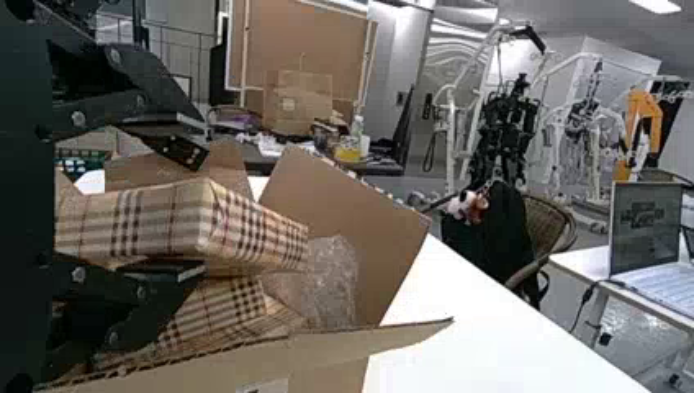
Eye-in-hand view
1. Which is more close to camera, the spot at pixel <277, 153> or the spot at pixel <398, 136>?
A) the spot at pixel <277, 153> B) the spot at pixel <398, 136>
A) the spot at pixel <277, 153>
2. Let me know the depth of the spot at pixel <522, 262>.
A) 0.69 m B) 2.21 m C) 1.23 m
C) 1.23 m
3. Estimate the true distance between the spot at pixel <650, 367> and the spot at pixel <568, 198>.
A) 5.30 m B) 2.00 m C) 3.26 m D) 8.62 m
C) 3.26 m
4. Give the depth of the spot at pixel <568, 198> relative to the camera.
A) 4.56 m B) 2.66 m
A) 4.56 m
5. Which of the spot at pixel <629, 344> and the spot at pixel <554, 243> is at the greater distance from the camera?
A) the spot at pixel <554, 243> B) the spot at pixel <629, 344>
B) the spot at pixel <629, 344>
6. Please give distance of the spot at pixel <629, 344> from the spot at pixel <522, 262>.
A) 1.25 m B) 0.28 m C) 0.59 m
A) 1.25 m
